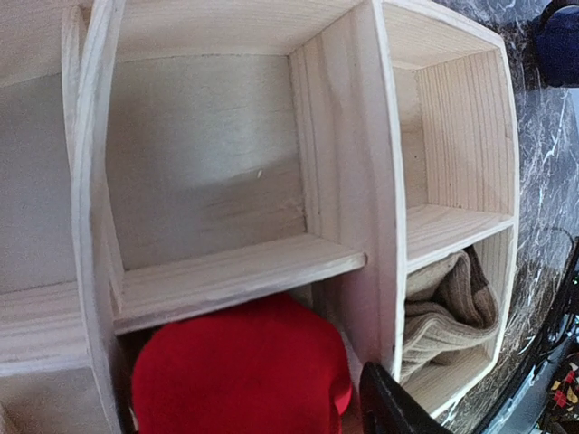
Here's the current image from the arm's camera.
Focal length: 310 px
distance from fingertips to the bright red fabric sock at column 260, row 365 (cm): 3.1
